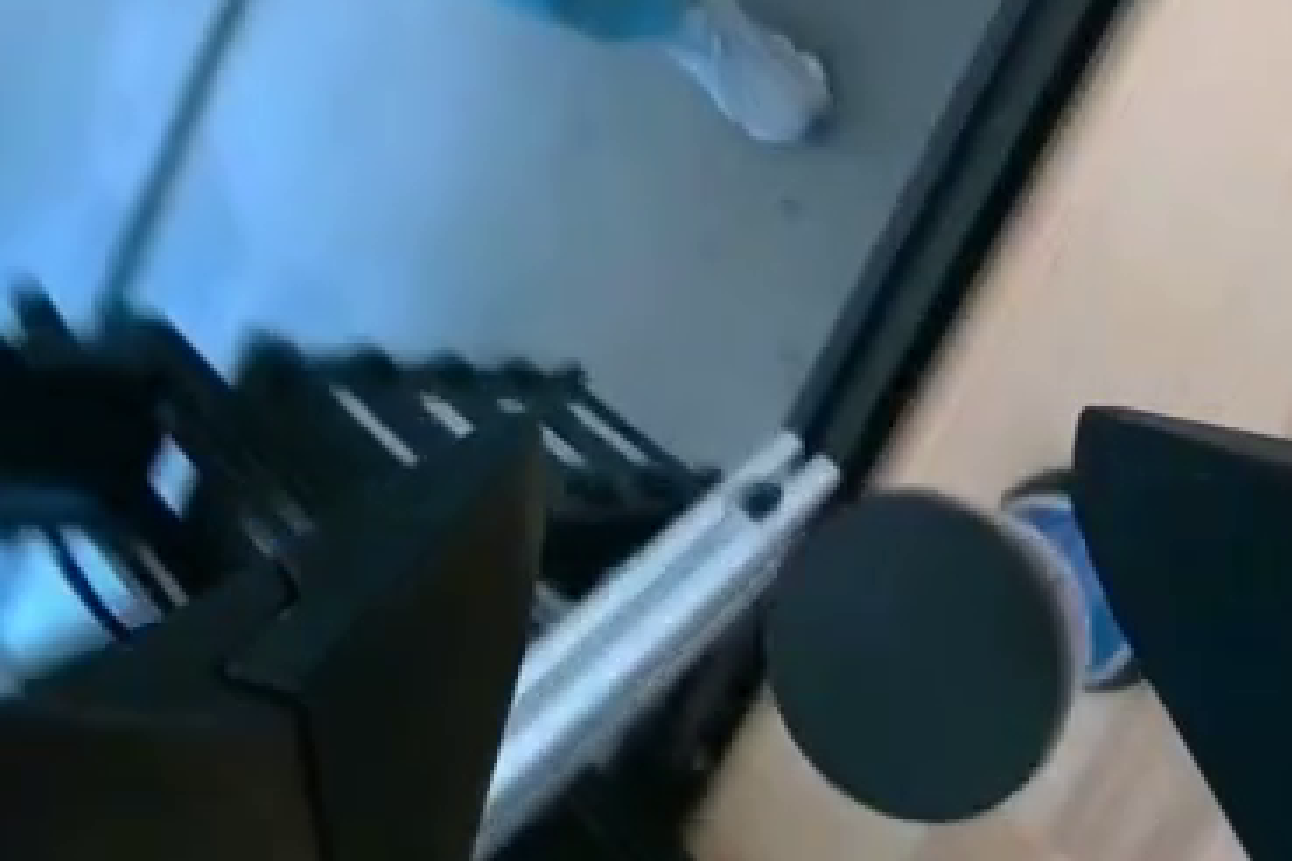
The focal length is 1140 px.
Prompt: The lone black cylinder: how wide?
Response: 0.045 m

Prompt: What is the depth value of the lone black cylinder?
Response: 0.158 m

